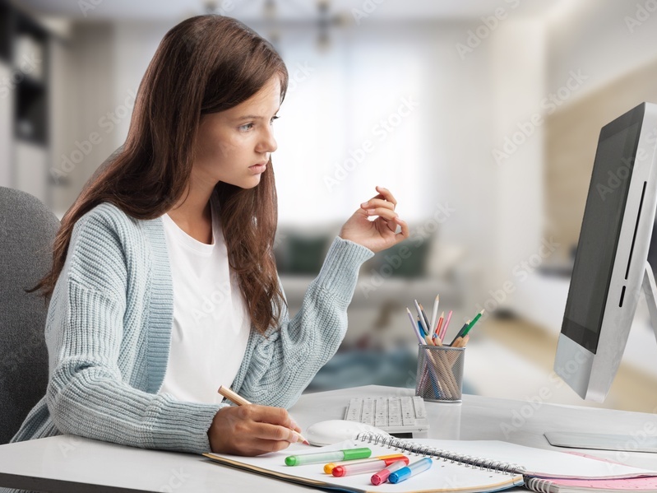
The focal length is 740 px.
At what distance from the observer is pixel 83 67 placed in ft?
15.9

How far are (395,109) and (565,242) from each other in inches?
56.7

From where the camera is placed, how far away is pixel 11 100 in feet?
13.9

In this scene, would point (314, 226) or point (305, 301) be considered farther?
point (314, 226)

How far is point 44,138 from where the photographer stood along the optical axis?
4393 mm

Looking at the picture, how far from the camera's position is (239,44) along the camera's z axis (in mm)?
1038

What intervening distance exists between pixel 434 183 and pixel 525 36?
3.85 feet

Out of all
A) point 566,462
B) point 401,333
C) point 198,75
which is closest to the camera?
point 566,462

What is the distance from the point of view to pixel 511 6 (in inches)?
194

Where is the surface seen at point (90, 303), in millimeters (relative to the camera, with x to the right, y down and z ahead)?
(-270, 64, 830)

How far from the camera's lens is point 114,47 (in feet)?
15.8

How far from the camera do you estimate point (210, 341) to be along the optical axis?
1088 millimetres

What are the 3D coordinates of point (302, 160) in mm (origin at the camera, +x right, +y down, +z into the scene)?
(-171, -555, 4783)

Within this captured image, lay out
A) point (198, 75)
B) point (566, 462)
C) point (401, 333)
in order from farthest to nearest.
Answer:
point (401, 333) → point (198, 75) → point (566, 462)

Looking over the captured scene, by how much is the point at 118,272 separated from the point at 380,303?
395 cm

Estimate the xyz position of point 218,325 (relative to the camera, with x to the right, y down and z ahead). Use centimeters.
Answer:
(-17, 12, 111)

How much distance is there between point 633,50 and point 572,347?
3.76m

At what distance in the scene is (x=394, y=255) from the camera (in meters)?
4.99

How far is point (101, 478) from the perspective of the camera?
2.02ft

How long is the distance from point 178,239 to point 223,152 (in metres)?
0.15

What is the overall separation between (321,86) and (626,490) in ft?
14.6

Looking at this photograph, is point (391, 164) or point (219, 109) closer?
point (219, 109)

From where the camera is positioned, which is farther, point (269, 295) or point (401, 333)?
point (401, 333)
